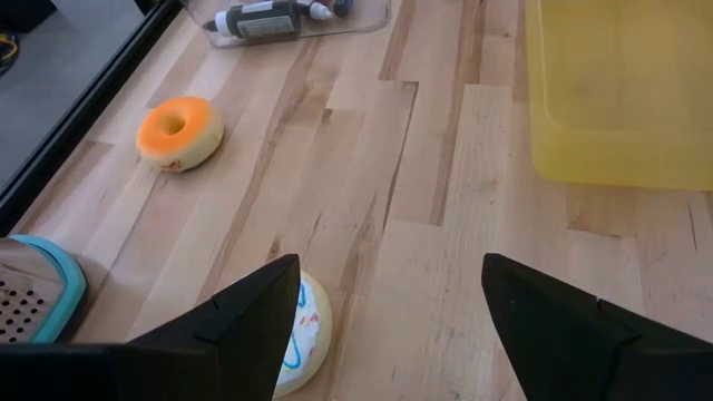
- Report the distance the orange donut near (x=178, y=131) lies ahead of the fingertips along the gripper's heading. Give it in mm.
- 243 mm
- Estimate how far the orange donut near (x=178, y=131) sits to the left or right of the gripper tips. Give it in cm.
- 18.1 cm left
